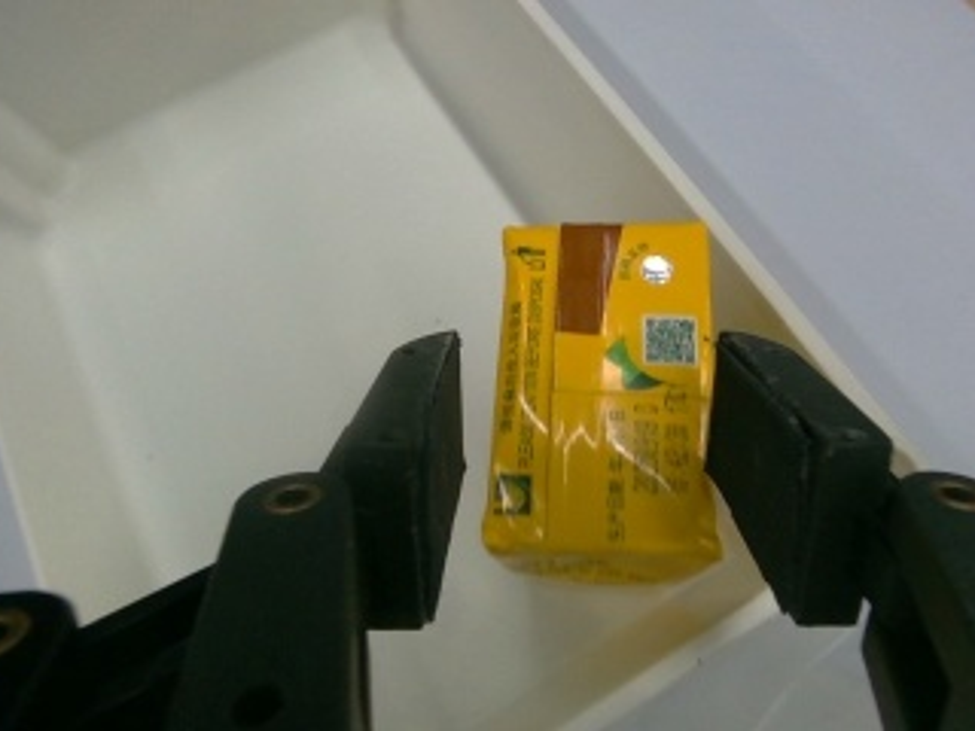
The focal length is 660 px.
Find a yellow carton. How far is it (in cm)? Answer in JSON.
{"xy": [598, 516], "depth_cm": 10.8}
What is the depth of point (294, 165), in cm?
26.9
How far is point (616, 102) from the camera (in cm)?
18.7
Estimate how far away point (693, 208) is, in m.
0.171
